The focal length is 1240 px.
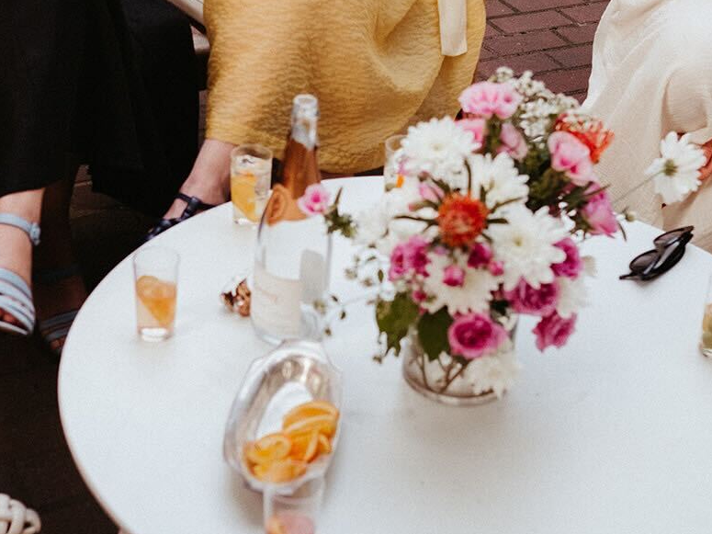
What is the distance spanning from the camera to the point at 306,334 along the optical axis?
5.21 feet

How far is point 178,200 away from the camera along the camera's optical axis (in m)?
2.19

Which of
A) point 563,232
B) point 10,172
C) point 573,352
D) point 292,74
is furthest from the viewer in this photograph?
point 292,74

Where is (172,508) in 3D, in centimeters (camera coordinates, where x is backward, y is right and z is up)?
(-132, -20, -26)

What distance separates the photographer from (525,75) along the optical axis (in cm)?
138

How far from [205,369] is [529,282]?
0.44 meters

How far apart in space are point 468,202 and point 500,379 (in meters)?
0.25

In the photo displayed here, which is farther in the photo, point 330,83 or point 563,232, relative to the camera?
point 330,83

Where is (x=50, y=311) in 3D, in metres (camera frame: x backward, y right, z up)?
(-2.19, -0.54, -0.08)

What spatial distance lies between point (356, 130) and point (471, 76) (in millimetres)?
353

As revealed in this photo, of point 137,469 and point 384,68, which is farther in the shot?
point 384,68

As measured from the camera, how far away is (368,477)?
1.39 m

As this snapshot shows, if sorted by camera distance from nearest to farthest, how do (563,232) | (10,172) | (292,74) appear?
(563,232), (10,172), (292,74)

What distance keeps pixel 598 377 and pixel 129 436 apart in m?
0.60

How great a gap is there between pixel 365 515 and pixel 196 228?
0.63 metres

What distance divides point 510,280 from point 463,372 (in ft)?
0.64

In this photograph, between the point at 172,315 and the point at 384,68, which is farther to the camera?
the point at 384,68

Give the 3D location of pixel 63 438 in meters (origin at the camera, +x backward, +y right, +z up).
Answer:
(-2.08, -0.49, -0.29)

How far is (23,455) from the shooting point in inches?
79.1

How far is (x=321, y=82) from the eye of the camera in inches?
94.4

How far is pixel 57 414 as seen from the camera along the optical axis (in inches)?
82.7

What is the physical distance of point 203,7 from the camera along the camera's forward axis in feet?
7.86

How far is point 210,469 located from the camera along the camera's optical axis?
4.51 feet
